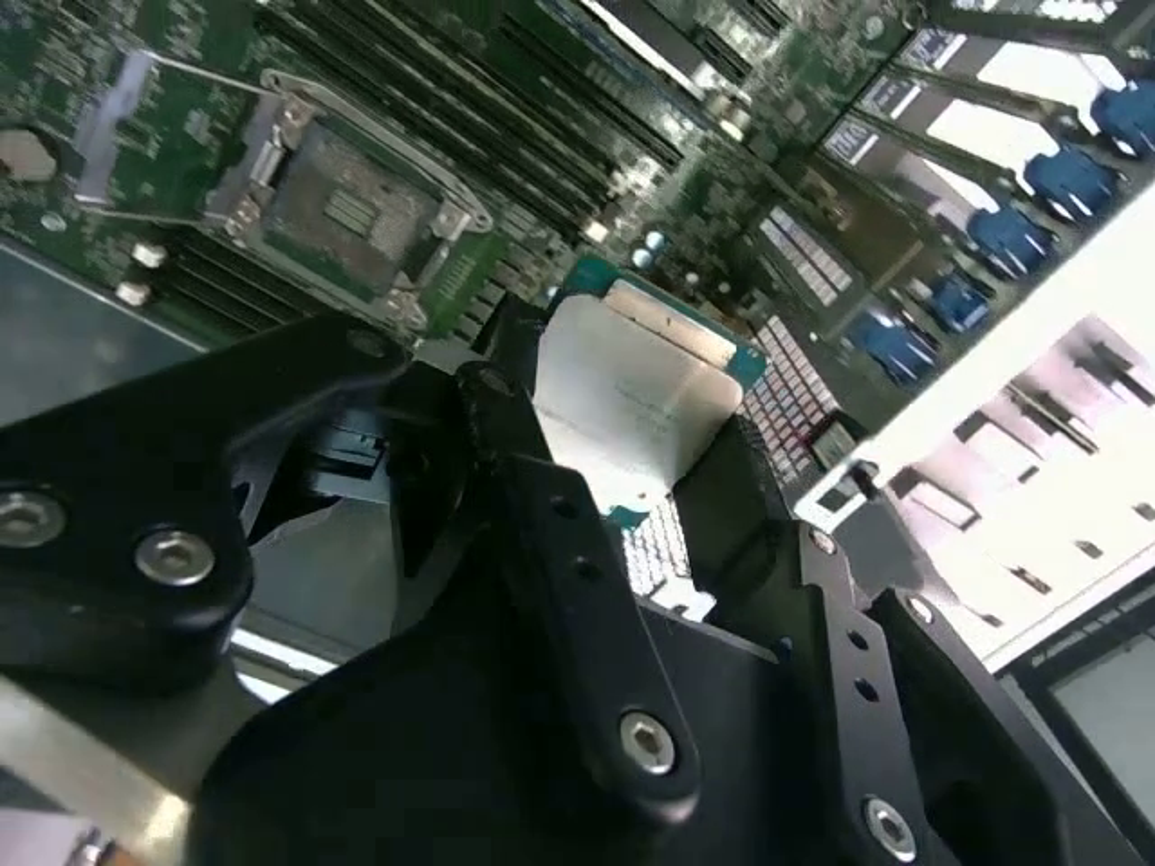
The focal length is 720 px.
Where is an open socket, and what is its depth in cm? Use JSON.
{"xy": [341, 210], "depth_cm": 30.0}
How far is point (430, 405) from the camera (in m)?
0.114
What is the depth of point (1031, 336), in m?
0.181
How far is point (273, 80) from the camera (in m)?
0.275
